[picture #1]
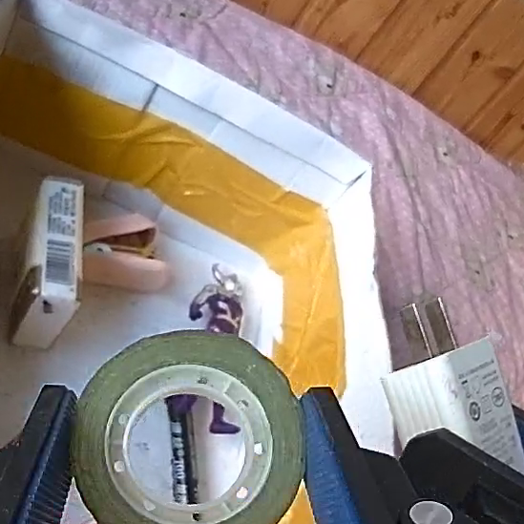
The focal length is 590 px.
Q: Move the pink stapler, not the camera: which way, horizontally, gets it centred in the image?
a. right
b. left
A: a. right
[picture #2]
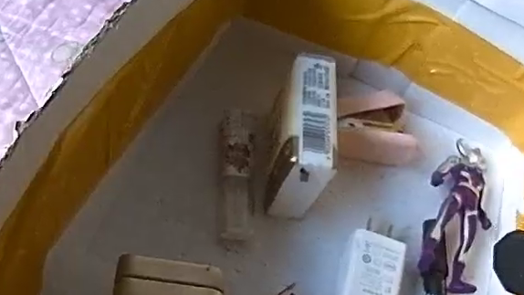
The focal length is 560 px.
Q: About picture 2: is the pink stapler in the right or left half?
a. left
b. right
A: b. right
